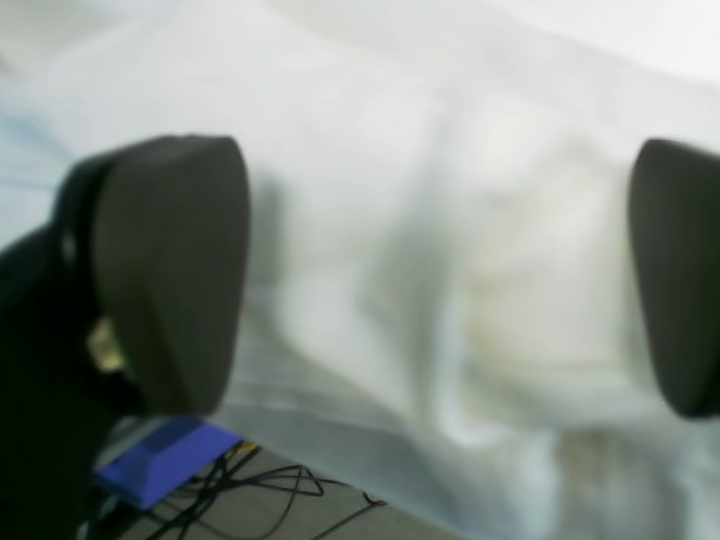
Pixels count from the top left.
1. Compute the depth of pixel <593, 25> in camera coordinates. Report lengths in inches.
5.6in or so.
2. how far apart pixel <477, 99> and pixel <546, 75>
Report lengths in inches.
0.7in or so.
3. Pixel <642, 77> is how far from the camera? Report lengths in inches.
I'd say 5.6in.
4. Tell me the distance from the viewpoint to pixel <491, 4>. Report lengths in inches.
The depth is 5.9in.
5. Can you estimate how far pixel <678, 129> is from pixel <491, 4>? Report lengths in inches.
Looks like 2.1in.
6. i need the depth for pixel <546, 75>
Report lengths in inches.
Looks like 5.9in.
